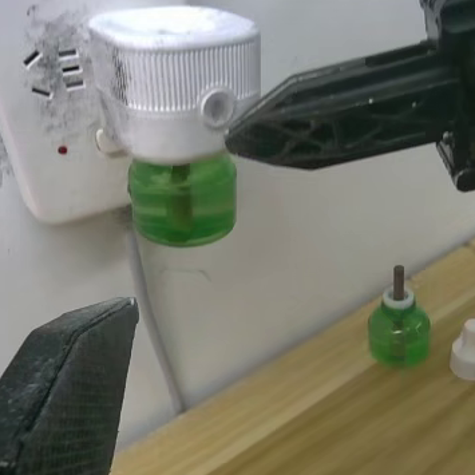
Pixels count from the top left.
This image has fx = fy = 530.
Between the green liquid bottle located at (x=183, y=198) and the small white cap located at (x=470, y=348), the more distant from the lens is the small white cap.
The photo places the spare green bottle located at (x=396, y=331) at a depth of 14.6 inches.
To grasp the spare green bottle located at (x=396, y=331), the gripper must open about 1.6 inches.
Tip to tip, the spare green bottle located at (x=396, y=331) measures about 2.8 inches.
